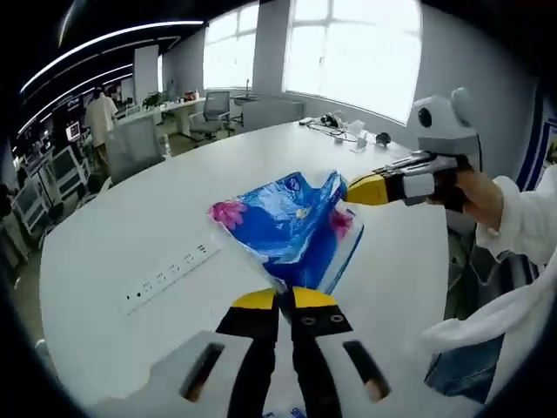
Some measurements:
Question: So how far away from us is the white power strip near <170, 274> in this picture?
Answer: It's roughly 12.7 inches from the lens.

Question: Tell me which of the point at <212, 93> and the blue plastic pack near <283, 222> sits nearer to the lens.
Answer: I'd say the blue plastic pack near <283, 222>.

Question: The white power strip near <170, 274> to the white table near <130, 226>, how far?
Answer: 9.4 inches or so.

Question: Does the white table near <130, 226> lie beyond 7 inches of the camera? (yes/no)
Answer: yes

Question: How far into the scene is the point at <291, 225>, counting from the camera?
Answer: That's 5.6 inches.

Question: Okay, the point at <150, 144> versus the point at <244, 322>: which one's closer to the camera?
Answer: I'd say the point at <244, 322>.

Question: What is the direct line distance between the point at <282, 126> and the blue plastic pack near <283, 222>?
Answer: Estimated: 48.1 inches.

